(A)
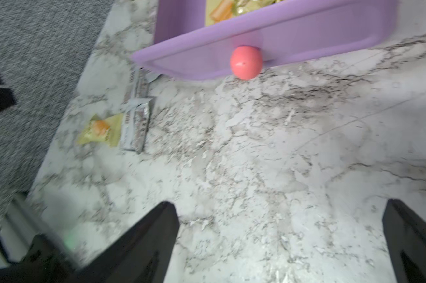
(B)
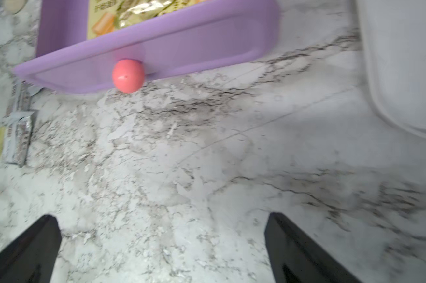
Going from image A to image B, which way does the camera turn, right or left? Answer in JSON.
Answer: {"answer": "right"}
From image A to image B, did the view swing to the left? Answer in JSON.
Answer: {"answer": "no"}
